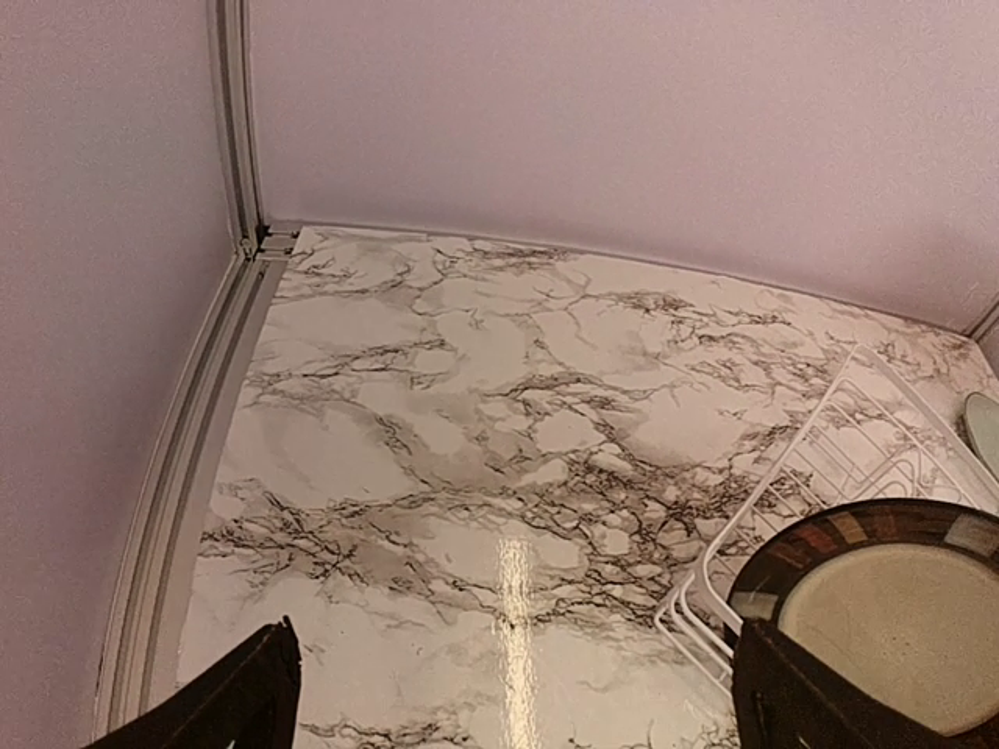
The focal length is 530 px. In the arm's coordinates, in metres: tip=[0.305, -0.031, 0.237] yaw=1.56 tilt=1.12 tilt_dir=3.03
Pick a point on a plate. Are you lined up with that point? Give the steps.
Plate: pixel (882, 585)
Going straight down, the gripper lands at: (442, 715)
Offset right in the image ≈ 0.211 m
Offset up in the image ≈ 0.034 m
Image right, in the arm's axes = (cos(yaw), sin(yaw)) = (cos(1.56), sin(1.56)) = (0.011, 1.000)
Image up, in the arm's axes = (-sin(yaw), cos(yaw)) = (-1.000, 0.011)
Move = offset right × image right + offset up × image up = 0.211 × (0.011, 1.000) + 0.034 × (-1.000, 0.011) = (-0.032, 0.211) m
Target = tip + move = (0.305, -0.031) + (-0.032, 0.211) = (0.273, 0.180) m
Distance to move = √((-0.032)² + 0.211²) = 0.213 m
Lined up (within 0.02 m)? 0.213 ≥ 0.02, so no
